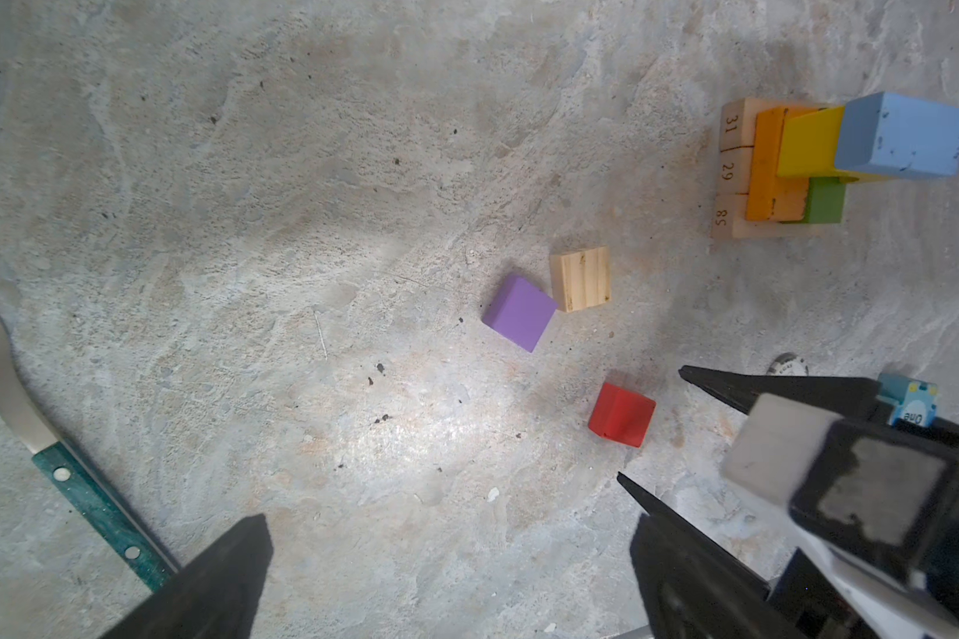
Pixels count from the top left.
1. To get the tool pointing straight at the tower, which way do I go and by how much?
7.4 in to the right, 2.2 in up
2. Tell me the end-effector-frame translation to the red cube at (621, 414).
4.2 in to the right, 2.8 in down, 4.9 in forward
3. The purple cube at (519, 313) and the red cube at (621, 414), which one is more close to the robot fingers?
the purple cube
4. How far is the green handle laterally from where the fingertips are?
6.2 in to the left
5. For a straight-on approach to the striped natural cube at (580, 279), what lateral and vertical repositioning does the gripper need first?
2.9 in to the right, 0.2 in up
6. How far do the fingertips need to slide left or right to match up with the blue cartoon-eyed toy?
14.0 in to the right
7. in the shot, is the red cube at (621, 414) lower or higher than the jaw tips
higher
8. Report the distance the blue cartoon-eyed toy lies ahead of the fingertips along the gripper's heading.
6.9 in
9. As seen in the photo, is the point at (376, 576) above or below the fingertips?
below
